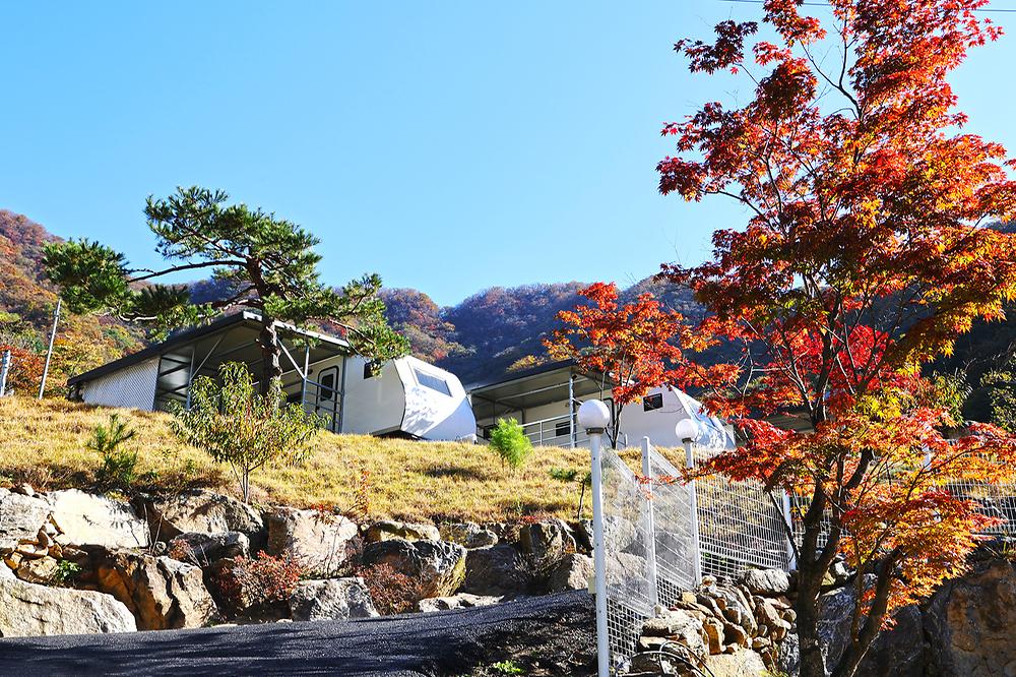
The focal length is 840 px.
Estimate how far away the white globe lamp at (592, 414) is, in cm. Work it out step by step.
Edges: (594, 399), (594, 432)
True size ≈ 27.9 cm
Apparent size = 432 - 399 = 33 px
Distance from the camera = focal length * true size / apparent size = 840 * 27.9 / 33 = 710.2 cm
